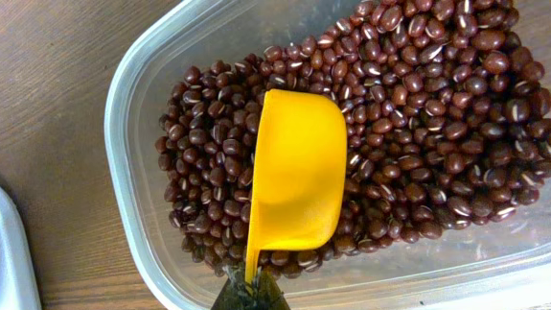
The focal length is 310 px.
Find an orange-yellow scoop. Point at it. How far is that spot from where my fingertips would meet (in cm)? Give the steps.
Where the fingertips would meet: at (254, 286), depth ≈ 9.5 cm
Orange-yellow scoop: at (301, 147), depth ≈ 10.2 cm
Ahead = object depth − fingertip depth = 10.2 − 9.5 = 0.7 cm
Right of the fingertips ≈ 1.5 cm
Down from the fingertips ≈ -4.3 cm
Distance = √(ahead² + right² + down²) = √(0.7² + 1.5² + (-4.3)²) = 4.6 cm
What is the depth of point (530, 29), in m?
0.127
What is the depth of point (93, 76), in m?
0.239
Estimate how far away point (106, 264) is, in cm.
23.7
